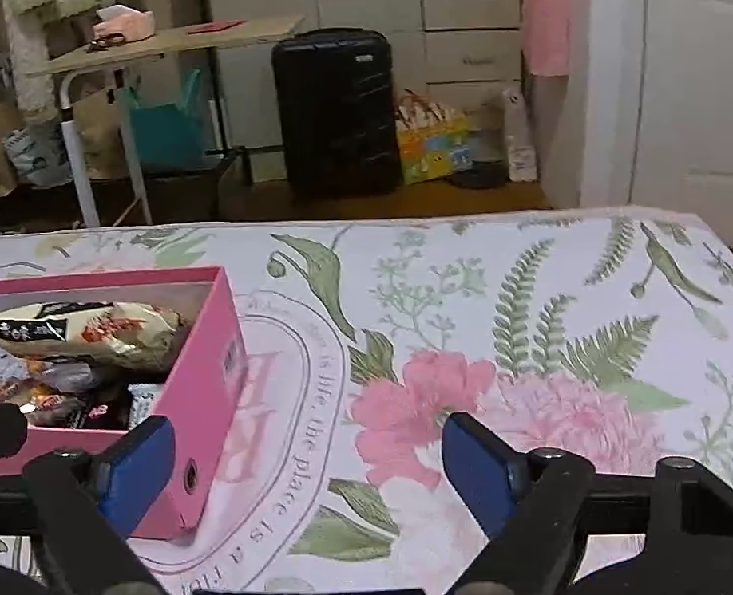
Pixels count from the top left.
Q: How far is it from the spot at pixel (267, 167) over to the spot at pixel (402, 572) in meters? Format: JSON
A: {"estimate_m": 1.87}
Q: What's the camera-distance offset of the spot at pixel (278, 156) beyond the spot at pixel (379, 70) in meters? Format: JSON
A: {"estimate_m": 0.32}
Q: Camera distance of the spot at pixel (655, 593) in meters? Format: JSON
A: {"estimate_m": 0.06}
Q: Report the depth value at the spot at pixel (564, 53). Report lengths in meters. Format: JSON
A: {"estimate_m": 1.49}
